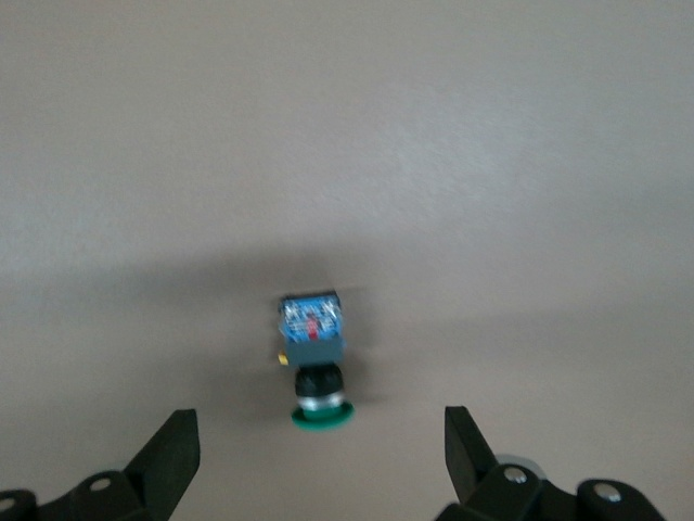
Depth reading at the spot at pixel (575,300)?
Approximately 26.2 centimeters
I'd like to know the distance between the spot at pixel (575,300) and the spot at pixel (187,320).
Approximately 24.4 centimeters
Depth estimate for the spot at pixel (207,458), please.
Approximately 27.0 centimeters
More than 33 centimeters between the camera and the spot at pixel (560,115)?
No
